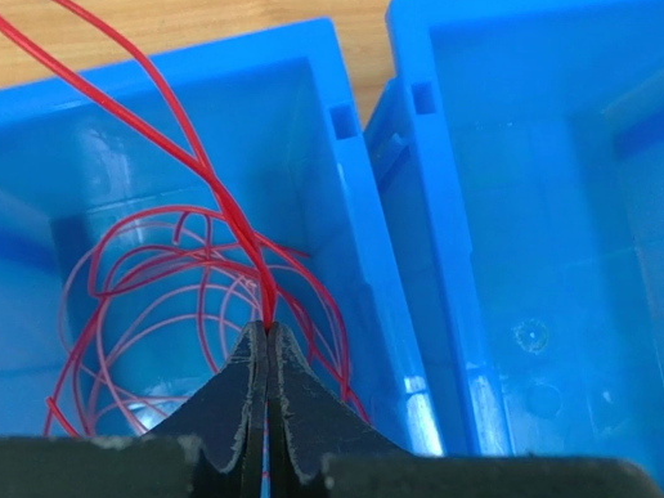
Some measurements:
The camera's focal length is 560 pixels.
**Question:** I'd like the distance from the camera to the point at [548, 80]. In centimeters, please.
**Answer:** Approximately 25.8 cm

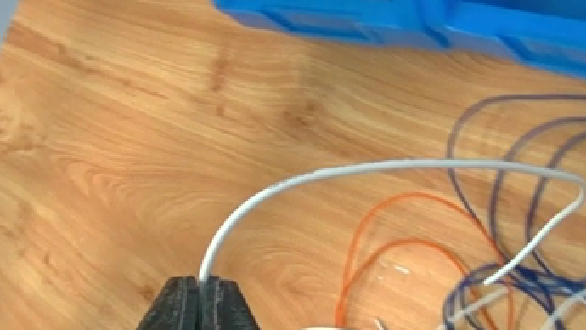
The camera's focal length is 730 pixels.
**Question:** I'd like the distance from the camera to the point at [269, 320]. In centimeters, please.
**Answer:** Approximately 45.3 cm

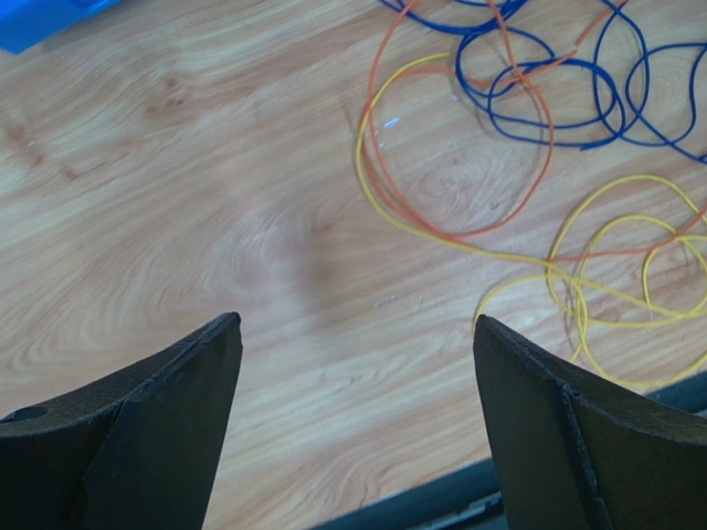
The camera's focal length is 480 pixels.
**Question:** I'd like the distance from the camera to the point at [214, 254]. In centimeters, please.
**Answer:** Approximately 28.0 cm

